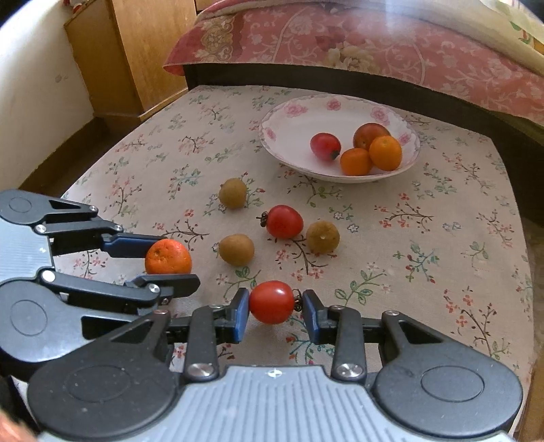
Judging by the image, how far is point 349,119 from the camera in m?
0.303

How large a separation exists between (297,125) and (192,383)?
30.8 cm

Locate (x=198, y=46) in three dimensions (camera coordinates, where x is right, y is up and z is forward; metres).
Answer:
(-0.151, 0.378, 0.383)

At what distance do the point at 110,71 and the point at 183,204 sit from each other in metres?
0.833

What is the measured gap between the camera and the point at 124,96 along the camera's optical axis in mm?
696

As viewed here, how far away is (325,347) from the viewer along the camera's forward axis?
0.159m

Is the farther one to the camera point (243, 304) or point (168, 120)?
point (168, 120)

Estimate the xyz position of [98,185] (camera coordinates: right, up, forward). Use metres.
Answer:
(-0.243, 0.071, 0.284)

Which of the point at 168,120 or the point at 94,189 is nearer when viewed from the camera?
the point at 94,189

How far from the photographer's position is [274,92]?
39.4 cm

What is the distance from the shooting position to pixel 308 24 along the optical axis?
30.1cm

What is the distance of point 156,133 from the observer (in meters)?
0.347

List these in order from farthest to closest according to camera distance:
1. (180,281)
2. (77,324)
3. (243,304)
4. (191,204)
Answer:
(191,204)
(180,281)
(243,304)
(77,324)

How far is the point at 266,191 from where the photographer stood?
250 millimetres

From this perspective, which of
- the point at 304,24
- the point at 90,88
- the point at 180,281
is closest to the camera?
the point at 180,281

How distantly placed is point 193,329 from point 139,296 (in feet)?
0.192

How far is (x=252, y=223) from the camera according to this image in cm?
22.8

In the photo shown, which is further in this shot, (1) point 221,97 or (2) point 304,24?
(1) point 221,97

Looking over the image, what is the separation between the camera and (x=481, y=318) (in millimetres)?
147

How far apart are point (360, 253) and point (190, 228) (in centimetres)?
15.4

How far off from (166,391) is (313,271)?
158 millimetres

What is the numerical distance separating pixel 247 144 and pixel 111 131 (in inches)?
40.32

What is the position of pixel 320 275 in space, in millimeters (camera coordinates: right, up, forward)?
(35, -30, 191)
